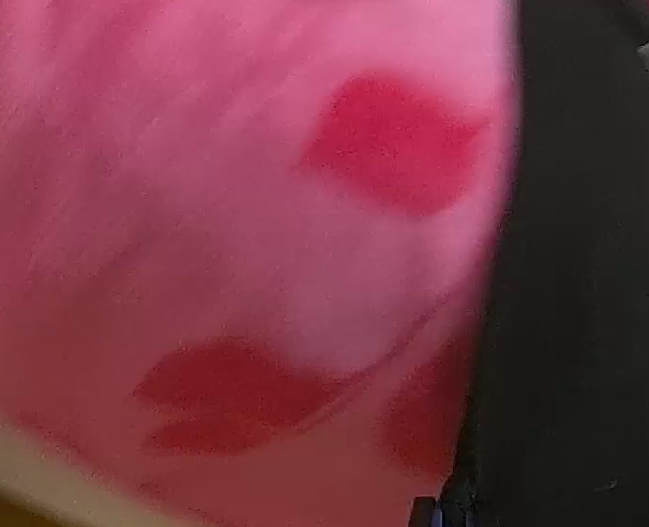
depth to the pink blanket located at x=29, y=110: 13.3 centimetres
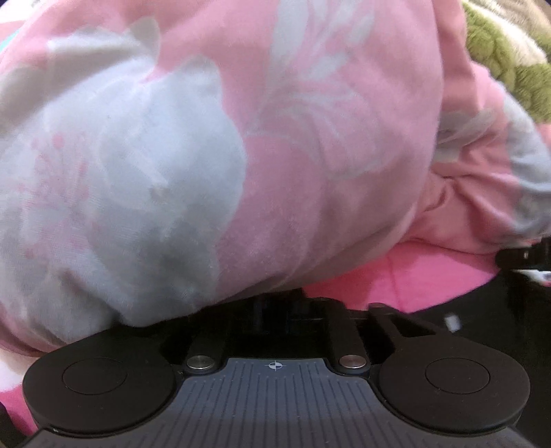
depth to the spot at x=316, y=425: 4.0 centimetres
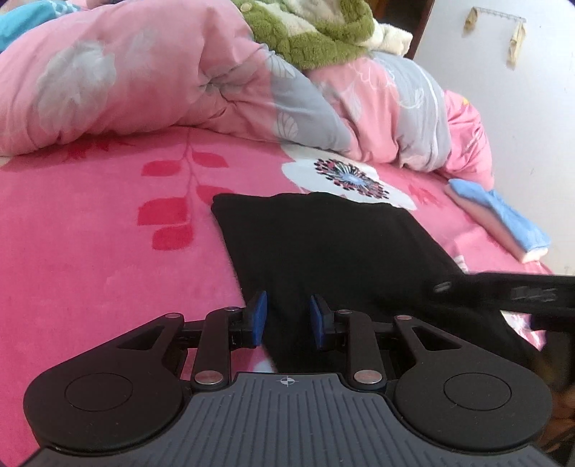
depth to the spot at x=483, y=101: 116.4 centimetres
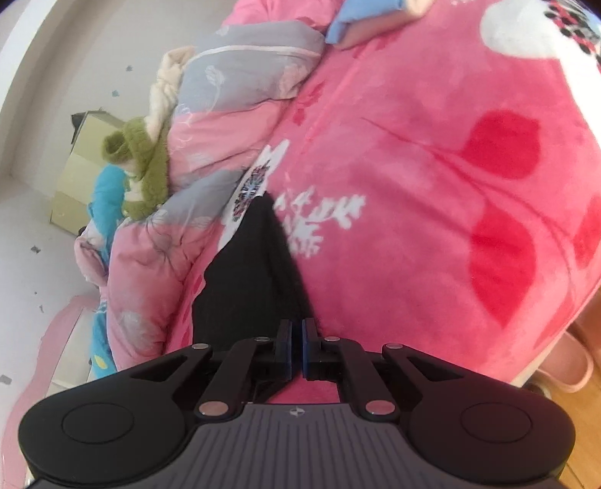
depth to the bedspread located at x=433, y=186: 14.6 centimetres
